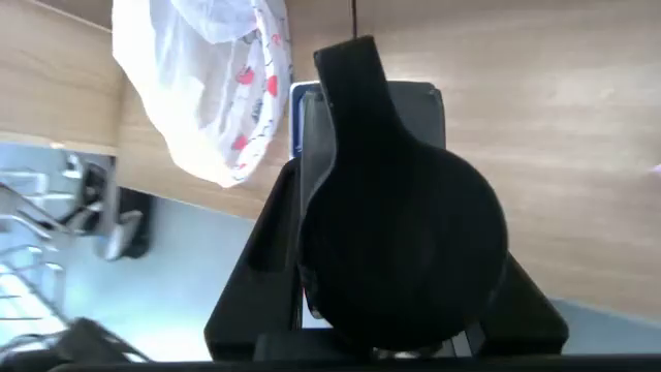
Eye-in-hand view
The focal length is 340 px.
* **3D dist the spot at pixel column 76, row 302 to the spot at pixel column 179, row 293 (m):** 1.20
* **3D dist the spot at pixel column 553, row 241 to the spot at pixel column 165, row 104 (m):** 0.48
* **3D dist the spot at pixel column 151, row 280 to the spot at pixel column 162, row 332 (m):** 0.28
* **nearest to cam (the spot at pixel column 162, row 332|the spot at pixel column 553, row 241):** spot at pixel column 553, row 241
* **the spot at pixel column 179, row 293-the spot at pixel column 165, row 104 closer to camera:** spot at pixel column 165, row 104
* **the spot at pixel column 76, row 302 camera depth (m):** 2.33
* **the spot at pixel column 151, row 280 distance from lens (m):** 1.85
